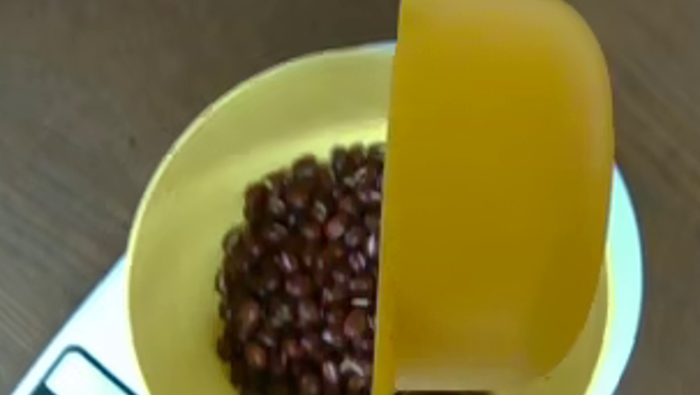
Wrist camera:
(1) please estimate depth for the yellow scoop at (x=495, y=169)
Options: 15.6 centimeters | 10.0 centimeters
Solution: 10.0 centimeters
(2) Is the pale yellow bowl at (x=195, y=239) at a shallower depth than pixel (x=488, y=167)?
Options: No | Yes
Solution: No
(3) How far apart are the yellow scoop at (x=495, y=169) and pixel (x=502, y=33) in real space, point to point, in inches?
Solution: 0.8 inches.
